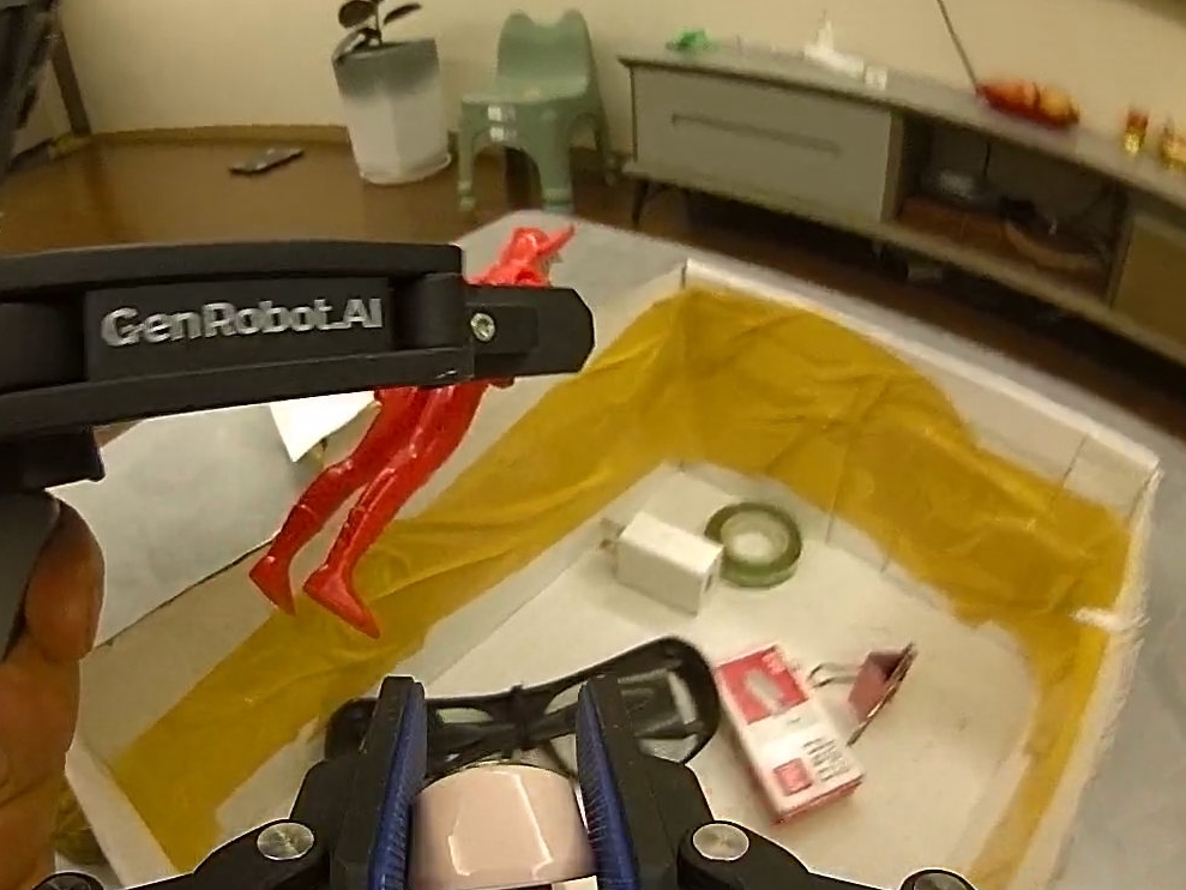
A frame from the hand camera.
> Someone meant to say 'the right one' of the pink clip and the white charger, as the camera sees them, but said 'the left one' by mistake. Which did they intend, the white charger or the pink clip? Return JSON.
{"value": "the pink clip"}
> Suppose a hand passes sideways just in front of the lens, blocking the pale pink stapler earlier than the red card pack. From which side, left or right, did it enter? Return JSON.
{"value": "left"}
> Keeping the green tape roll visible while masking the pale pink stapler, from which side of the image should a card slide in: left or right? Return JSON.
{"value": "left"}
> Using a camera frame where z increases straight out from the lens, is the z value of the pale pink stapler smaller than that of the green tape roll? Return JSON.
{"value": "yes"}
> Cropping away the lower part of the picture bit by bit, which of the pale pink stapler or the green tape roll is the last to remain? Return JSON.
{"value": "the green tape roll"}
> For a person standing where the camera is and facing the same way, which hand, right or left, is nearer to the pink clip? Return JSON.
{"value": "right"}
